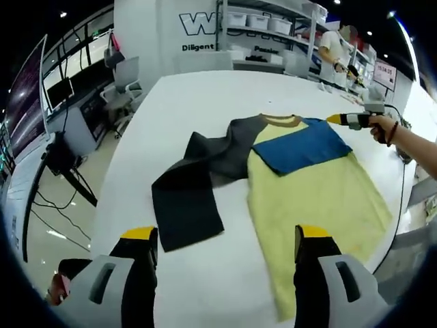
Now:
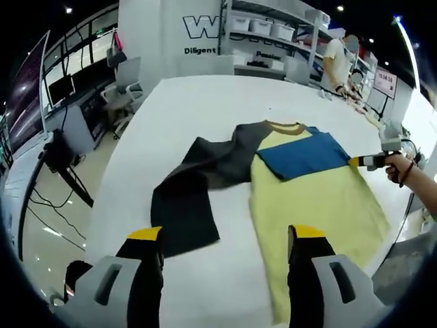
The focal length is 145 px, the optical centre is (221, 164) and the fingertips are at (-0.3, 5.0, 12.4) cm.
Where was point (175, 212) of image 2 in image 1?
[176, 208]
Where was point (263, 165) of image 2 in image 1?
[260, 160]
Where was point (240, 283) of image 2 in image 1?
[242, 280]
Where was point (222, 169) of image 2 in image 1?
[218, 167]
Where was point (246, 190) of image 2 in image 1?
[243, 186]
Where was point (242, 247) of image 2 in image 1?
[241, 243]
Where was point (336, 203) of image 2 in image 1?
[335, 195]
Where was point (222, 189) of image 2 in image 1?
[220, 186]
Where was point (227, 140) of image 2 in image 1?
[222, 136]
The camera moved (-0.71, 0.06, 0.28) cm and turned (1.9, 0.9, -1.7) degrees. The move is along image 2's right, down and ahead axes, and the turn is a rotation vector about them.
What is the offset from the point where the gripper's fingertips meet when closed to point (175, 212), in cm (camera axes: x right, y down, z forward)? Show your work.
Same point in image 1: (176, 208)
Lens distortion: small
Without the rotation = (176, 208) rotated by (-1.9, -0.9, 1.7) degrees = (172, 212)
Parallax in x = 172 - 175 = -3 px, too small to triangulate
Estimated depth ≈ 19.8 cm
Right of the camera ≈ -6.8 cm
Down from the camera ≈ 7.1 cm
Offset = (right, down, depth) - fingertips = (-6.8, 7.1, 19.8) - (-0.3, 5.0, 12.4) = (-6.5, 2.1, 7.4) cm
Between the fingers? no
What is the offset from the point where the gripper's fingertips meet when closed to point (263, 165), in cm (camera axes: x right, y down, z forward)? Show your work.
Same point in image 1: (260, 160)
Lens distortion: small
Without the rotation = (260, 160) rotated by (-1.9, -0.9, 1.7) degrees = (258, 166)
Parallax in x = 258 - 263 = -5 px, too small to triangulate
Estimated depth ≈ 27.0 cm
Right of the camera ≈ 8.0 cm
Down from the camera ≈ 0.3 cm
Offset = (right, down, depth) - fingertips = (8.0, 0.3, 27.0) - (-0.3, 5.0, 12.4) = (8.3, -4.7, 14.6) cm
Between the fingers? no
